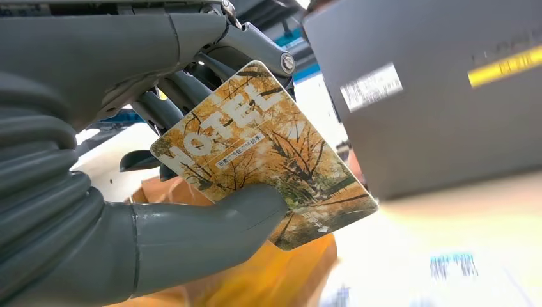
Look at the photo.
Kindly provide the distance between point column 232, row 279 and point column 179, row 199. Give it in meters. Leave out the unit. 0.118
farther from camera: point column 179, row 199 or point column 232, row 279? point column 179, row 199
